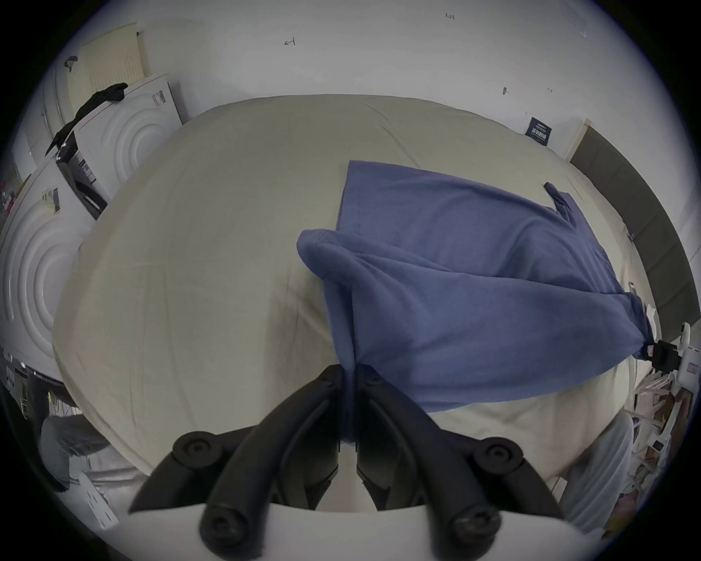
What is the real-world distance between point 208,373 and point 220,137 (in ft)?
1.804

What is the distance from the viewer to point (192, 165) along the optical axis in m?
0.315

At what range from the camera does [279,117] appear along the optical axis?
422 millimetres

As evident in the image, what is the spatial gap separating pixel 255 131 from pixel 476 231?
508mm

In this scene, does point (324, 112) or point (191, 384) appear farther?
point (324, 112)

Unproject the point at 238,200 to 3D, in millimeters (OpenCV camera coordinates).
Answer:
(-158, -114, 250)

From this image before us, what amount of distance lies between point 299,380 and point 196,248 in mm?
204

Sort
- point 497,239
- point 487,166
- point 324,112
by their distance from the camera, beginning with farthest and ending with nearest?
point 324,112 > point 487,166 > point 497,239

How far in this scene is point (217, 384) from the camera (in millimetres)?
144

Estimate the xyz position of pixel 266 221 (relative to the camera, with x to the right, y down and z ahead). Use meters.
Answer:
(-0.101, -0.071, 0.229)

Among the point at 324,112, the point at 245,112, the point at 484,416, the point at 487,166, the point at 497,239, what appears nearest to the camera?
the point at 484,416

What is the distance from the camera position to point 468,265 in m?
0.198

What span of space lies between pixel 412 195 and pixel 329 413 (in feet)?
0.833

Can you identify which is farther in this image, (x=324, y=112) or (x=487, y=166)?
(x=324, y=112)

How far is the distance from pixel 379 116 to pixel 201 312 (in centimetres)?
56.8

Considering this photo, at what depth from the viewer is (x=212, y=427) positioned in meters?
0.125

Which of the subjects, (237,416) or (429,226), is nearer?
(237,416)

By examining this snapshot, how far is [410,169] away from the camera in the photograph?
0.273 metres

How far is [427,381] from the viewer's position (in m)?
0.141

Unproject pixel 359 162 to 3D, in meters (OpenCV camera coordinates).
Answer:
(0.013, -0.181, 0.282)

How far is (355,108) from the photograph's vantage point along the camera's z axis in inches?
18.01

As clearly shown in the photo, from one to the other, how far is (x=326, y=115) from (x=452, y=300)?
526mm

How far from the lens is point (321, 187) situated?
0.258 m
